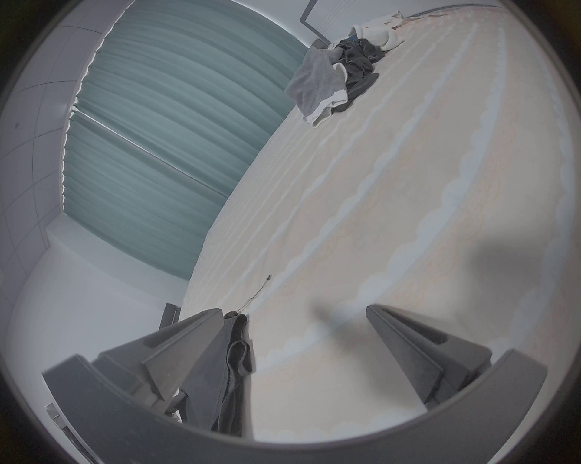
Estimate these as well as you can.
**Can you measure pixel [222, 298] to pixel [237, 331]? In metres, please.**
0.149 meters or so.

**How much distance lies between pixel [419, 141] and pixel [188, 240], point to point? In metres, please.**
2.267 meters

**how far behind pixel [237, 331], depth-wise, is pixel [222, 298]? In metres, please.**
Just about 0.127 meters.

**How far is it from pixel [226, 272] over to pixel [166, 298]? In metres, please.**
Roughly 2.304 meters.

